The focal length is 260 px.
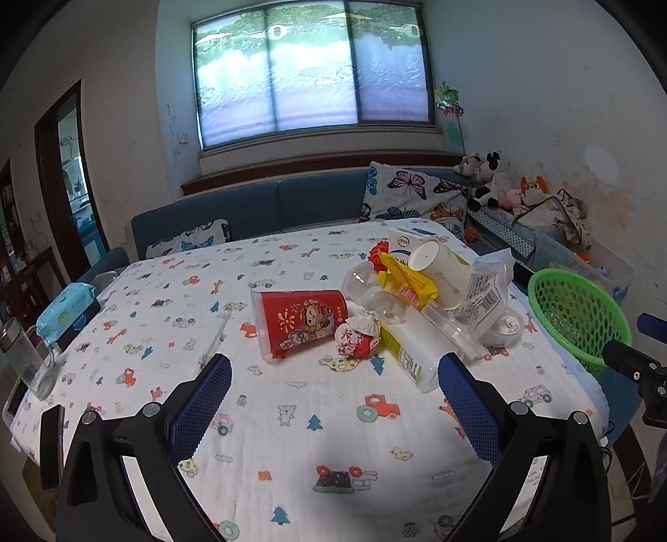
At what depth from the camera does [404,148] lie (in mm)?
1863

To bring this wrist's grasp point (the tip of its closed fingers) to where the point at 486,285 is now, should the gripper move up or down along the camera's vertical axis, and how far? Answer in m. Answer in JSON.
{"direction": "up", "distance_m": 0.033}

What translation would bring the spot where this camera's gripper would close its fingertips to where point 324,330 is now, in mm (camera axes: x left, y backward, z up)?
(9, -181, -22)

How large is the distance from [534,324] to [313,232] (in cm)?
55.7

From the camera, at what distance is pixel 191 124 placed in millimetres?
1549

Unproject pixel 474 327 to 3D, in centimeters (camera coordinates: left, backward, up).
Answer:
(-15.9, -25.4, -4.8)

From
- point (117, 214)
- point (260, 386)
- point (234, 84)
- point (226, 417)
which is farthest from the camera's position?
point (234, 84)

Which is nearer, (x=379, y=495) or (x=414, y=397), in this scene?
(x=379, y=495)

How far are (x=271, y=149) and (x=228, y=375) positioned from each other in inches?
81.72

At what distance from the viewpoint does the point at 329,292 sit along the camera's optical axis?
1.079 ft

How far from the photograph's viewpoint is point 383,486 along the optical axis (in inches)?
6.64

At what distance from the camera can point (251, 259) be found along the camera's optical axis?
56.9 centimetres

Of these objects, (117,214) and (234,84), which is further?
(234,84)

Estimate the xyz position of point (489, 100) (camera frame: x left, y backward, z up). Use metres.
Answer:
(-0.959, -1.043, 1.122)

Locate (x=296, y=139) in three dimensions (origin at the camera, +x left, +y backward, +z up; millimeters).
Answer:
(288, -1784, 1134)

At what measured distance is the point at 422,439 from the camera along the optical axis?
20.3 centimetres

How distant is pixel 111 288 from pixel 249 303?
0.496m

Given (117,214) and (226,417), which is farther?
(117,214)

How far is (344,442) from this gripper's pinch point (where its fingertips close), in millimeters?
143

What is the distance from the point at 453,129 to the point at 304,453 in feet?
6.269

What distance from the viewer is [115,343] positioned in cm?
34.5

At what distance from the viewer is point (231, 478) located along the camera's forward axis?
6.98 inches

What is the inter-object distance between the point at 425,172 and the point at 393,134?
2.395 feet

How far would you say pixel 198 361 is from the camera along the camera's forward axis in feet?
1.028

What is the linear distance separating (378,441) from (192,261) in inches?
23.97

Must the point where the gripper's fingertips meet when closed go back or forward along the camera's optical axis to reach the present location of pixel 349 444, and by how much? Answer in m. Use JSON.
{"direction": "forward", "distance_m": 0.079}

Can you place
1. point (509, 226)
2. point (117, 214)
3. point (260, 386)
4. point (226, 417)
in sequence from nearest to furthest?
point (226, 417) < point (260, 386) < point (509, 226) < point (117, 214)
